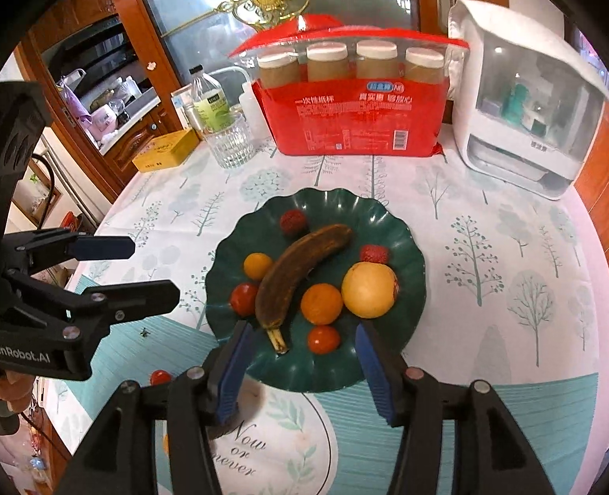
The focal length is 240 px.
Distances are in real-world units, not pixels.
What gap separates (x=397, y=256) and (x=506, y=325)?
16.1 cm

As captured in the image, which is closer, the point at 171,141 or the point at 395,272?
the point at 395,272

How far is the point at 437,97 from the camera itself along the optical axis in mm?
250

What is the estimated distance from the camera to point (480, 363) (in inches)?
7.03

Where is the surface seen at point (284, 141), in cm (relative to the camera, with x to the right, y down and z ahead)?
(-3.4, -18.0, 37.9)

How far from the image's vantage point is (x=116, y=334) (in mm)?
273

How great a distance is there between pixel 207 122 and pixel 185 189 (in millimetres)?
179

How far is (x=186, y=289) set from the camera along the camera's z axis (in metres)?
0.295

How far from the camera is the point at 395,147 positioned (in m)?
0.349

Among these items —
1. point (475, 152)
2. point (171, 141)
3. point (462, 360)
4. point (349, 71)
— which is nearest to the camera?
point (462, 360)

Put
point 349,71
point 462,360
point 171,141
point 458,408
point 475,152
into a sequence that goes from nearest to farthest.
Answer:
point 458,408
point 462,360
point 349,71
point 475,152
point 171,141

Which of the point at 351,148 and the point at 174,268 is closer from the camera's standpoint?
the point at 174,268

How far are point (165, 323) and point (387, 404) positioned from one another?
0.302 metres

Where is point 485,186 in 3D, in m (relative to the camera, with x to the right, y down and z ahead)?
(0.292, -0.105, 0.301)

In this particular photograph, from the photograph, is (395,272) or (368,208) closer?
(395,272)

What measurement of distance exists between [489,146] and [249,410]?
484mm

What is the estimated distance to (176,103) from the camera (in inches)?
19.64

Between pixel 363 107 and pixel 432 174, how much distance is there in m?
0.148

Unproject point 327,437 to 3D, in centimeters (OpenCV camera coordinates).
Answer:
(2.2, 17.8, 17.3)

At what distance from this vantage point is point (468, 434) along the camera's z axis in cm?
4.4

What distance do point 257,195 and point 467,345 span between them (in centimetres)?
34.9

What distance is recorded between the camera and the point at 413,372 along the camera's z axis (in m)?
0.072

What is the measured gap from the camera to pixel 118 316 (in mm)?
79
